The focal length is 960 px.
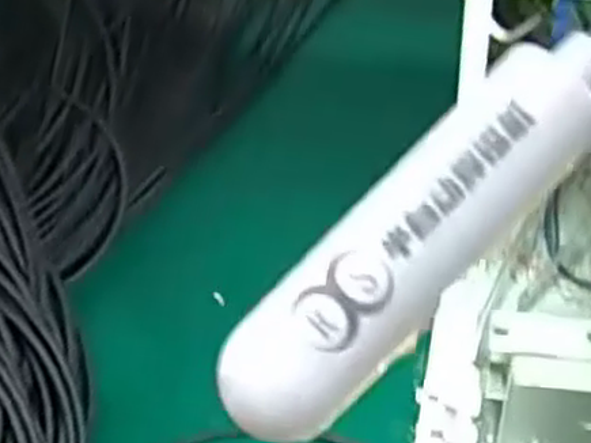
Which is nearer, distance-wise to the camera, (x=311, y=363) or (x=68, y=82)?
(x=311, y=363)

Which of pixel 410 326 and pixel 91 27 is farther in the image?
pixel 91 27

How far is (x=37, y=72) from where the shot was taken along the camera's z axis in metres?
0.57

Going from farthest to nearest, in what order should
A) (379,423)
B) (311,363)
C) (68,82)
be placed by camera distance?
1. (68,82)
2. (379,423)
3. (311,363)

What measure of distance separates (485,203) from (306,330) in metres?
0.04

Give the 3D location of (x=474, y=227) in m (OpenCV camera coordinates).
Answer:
(0.031, 0.001, 0.163)

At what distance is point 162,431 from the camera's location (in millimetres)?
440

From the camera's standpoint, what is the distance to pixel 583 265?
19.06 inches

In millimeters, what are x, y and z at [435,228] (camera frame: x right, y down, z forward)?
(24, 1, 161)

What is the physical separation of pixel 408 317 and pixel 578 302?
32.7 cm

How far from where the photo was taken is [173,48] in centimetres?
60.3

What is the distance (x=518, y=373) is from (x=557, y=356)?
1.6 cm

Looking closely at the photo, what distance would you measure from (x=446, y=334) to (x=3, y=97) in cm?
28.6

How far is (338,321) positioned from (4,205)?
334mm

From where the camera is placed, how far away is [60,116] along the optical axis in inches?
21.58

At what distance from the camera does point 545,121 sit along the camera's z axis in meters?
0.17

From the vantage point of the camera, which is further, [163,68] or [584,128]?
[163,68]

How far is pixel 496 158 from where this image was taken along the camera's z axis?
163mm

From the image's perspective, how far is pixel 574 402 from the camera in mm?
347

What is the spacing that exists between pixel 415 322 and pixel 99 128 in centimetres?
40.2

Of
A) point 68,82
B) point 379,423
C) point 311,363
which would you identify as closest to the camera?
point 311,363

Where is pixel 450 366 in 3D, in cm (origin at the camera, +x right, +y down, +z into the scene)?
(7.3, 6.8, 44.8)

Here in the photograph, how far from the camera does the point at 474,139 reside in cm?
16.4
